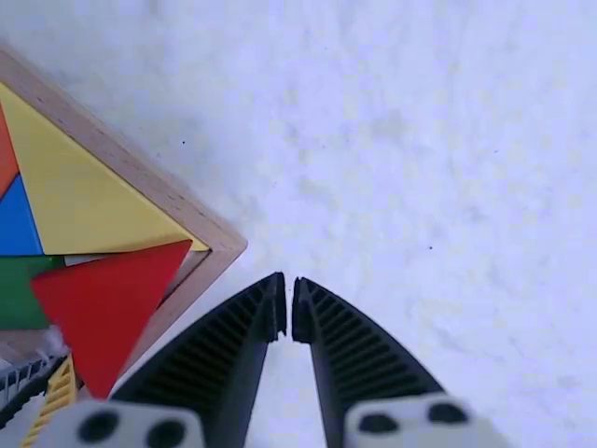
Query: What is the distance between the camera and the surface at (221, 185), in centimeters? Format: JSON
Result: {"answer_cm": 16.6}
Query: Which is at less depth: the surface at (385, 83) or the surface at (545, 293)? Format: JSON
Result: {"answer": "surface at (385, 83)"}
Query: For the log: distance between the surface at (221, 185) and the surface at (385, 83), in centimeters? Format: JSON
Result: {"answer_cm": 7.3}
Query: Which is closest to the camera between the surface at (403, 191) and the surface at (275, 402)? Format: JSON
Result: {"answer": "surface at (403, 191)"}
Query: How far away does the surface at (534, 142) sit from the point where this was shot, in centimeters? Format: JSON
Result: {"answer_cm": 15.5}
